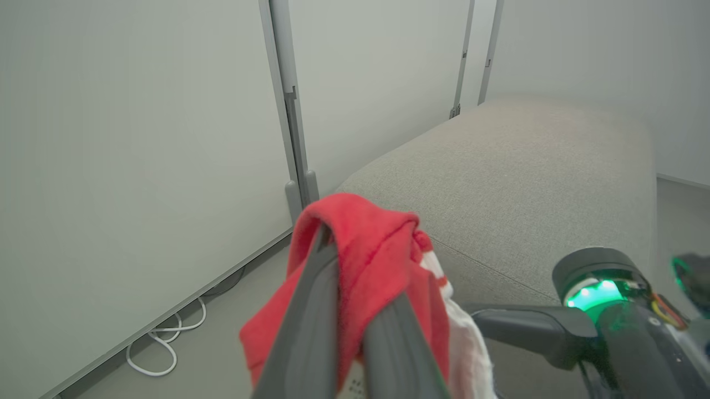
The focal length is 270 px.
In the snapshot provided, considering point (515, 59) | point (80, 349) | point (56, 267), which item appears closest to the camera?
point (56, 267)

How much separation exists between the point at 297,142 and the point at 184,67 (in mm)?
332

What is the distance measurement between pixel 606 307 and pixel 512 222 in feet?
1.089

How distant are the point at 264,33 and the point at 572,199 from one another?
70.8 cm

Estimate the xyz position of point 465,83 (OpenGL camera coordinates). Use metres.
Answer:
(0.610, 0.599, -1.492)

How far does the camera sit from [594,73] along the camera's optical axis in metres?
1.045

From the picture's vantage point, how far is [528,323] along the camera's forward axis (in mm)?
107

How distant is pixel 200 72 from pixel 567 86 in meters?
1.381

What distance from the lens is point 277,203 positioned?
801 mm

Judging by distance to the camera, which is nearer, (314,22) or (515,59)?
(314,22)

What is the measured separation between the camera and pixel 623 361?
3.65 inches

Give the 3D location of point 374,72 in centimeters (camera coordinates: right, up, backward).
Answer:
(6.6, 40.9, -93.0)

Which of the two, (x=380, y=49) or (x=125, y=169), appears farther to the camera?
(x=380, y=49)

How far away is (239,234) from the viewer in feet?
2.396

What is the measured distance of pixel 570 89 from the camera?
113.3cm

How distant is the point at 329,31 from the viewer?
729mm

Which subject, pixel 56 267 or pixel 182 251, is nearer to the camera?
pixel 56 267

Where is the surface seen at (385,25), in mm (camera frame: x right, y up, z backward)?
(98, 550, -886)

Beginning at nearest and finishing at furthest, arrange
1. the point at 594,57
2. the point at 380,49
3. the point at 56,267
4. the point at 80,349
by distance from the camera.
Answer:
1. the point at 56,267
2. the point at 80,349
3. the point at 380,49
4. the point at 594,57

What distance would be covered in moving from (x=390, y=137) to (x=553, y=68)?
775 mm

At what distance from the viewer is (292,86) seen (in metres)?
0.706

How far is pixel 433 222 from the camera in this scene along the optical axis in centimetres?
45.8

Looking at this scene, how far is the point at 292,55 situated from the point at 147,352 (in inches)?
31.91
